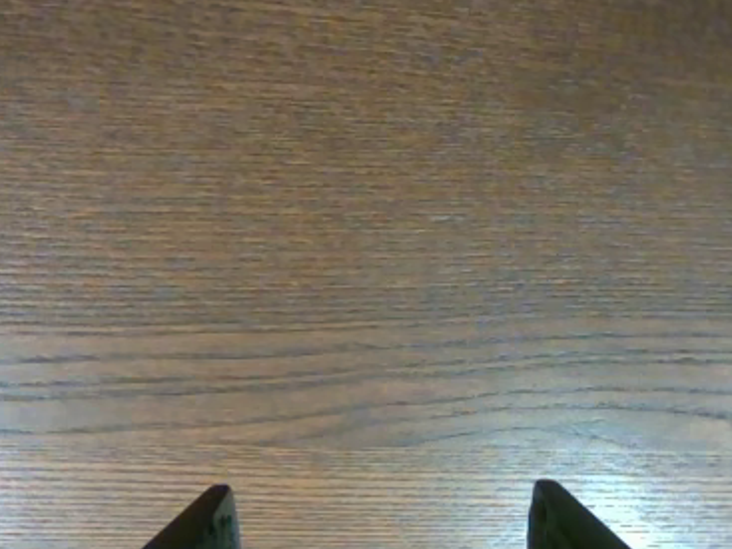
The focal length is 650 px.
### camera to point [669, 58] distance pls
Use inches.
7 in

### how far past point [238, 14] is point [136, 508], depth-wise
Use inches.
1 in

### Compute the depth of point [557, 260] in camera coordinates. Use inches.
7 in

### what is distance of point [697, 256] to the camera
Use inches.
7 in

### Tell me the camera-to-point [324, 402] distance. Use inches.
7 in

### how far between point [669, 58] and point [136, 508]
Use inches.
8 in

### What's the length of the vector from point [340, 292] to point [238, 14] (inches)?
3 in

